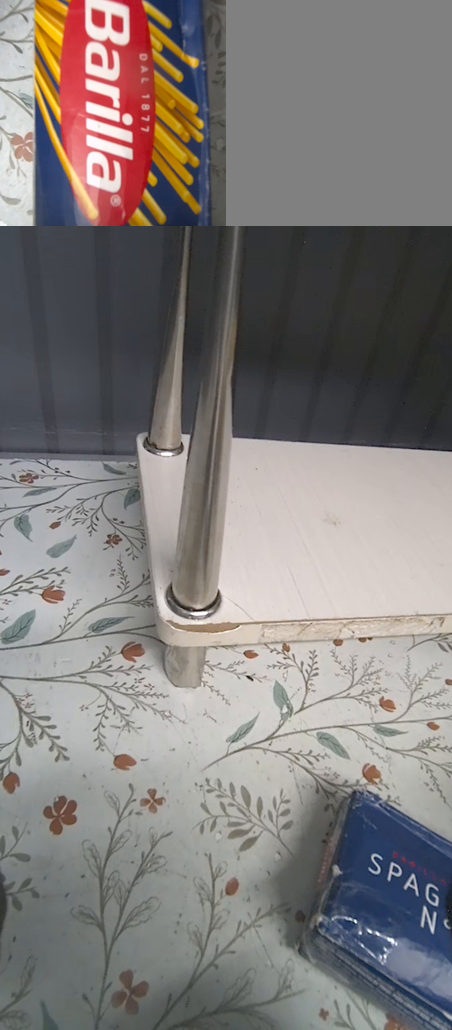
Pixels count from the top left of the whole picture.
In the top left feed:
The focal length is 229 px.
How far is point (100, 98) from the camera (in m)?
0.08
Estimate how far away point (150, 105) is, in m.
0.08
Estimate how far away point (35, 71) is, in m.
0.08
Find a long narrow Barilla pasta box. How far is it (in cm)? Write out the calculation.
Pixel: (120, 138)
Edges: (36, 131), (208, 130)
Apparent span = √((208 - 36)² + (131 - 130)²) = 172 px
True span ≈ 6.1 cm
Depth = focal length × true span / apparent span = 229 × 6.1 / 172 = 8.1 cm
